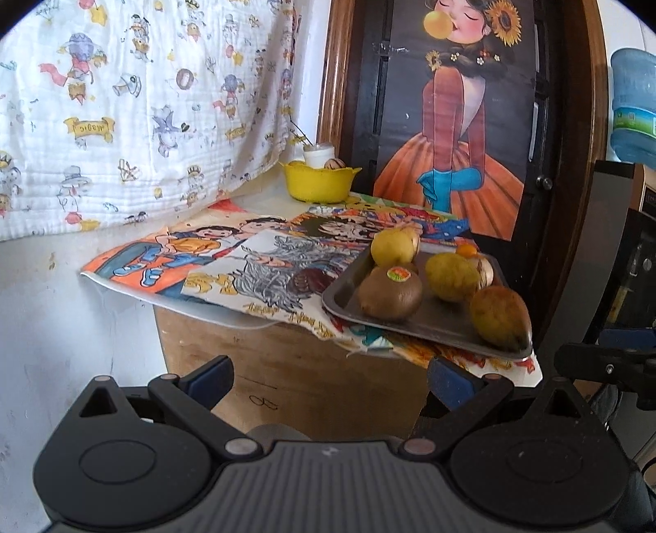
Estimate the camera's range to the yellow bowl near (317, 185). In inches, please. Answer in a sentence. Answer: The range from the camera to the yellow bowl near (317, 185) is 28.8 in.
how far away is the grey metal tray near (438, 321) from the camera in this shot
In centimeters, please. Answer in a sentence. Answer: The distance between the lens and the grey metal tray near (438, 321) is 28.8 cm.
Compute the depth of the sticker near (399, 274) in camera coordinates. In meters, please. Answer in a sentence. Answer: The estimated depth of the sticker near (399, 274) from the camera is 0.255 m.
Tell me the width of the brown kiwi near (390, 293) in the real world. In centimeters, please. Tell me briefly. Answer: The brown kiwi near (390, 293) has a width of 5.7 cm.
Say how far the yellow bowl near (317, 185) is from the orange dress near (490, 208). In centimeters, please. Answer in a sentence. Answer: Between the yellow bowl near (317, 185) and the orange dress near (490, 208), the distance is 73.0 cm.
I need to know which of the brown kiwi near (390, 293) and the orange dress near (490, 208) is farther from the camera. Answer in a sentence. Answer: Out of the brown kiwi near (390, 293) and the orange dress near (490, 208), the one further from the camera is the orange dress.
